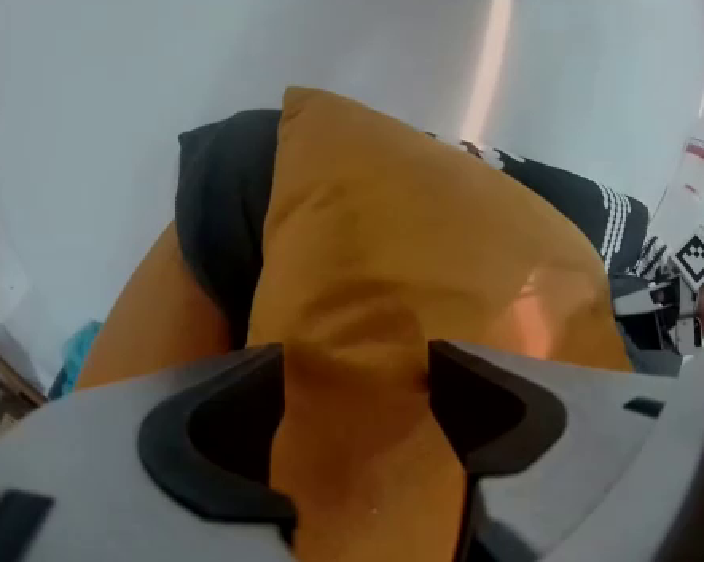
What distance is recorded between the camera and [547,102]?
0.689ft

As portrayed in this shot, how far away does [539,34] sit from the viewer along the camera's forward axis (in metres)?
0.146

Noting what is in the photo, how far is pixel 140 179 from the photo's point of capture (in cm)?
20.1

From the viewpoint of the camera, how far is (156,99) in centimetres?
15.8

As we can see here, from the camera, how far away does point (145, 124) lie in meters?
0.171

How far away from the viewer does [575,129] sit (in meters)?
0.239
